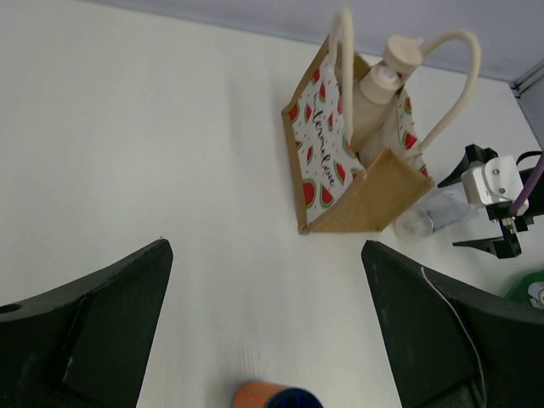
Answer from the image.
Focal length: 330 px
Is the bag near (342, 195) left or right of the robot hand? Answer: Right.
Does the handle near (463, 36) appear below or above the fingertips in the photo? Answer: In the photo, the handle near (463, 36) is above the fingertips.
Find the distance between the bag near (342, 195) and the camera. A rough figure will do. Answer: Somewhere near 38 cm.
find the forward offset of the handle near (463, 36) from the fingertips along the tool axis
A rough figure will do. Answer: Roughly 27 cm.
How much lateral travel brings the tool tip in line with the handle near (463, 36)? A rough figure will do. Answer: It comes to 19 cm right.
